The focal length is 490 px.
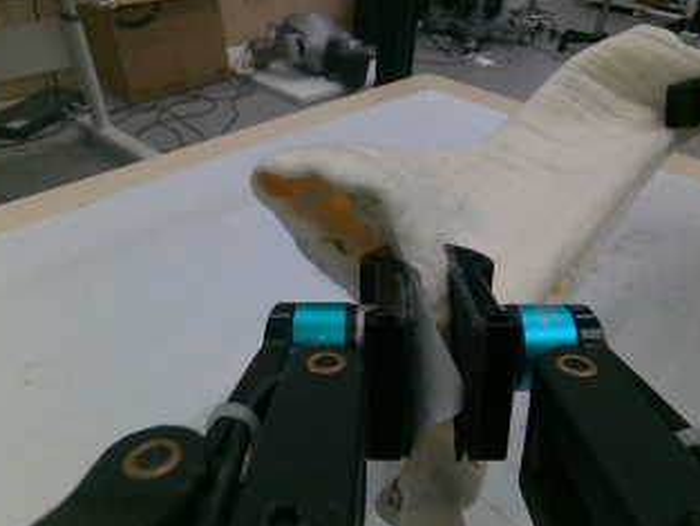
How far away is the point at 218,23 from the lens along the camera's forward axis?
2259 mm

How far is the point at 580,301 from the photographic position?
28.0cm

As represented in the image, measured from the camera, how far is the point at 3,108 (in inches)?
77.97

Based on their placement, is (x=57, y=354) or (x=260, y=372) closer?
(x=260, y=372)

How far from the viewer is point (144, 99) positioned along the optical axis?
218.3 cm

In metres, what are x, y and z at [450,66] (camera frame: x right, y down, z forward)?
(0.600, -1.167, 2.838)

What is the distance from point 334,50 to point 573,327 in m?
2.493

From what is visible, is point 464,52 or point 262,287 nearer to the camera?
point 262,287

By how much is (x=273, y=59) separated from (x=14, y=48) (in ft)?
3.912

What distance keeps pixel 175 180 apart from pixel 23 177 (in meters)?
1.603

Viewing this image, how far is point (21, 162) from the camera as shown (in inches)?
68.10

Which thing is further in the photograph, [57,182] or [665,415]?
[57,182]

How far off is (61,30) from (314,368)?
75.97 inches

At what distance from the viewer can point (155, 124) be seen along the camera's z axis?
2018 millimetres

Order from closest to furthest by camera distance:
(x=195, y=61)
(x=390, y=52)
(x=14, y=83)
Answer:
(x=390, y=52) → (x=14, y=83) → (x=195, y=61)

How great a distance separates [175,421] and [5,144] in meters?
2.075

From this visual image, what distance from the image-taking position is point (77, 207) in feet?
1.132

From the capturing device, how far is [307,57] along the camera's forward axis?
237.0cm

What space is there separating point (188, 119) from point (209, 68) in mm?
432

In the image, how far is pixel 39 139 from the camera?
187.6 centimetres

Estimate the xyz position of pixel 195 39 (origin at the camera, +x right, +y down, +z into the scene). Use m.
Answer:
(-0.696, -1.015, 2.218)

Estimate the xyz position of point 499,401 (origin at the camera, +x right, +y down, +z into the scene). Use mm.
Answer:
(25, 23, 79)

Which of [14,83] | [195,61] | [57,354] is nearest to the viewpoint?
[57,354]
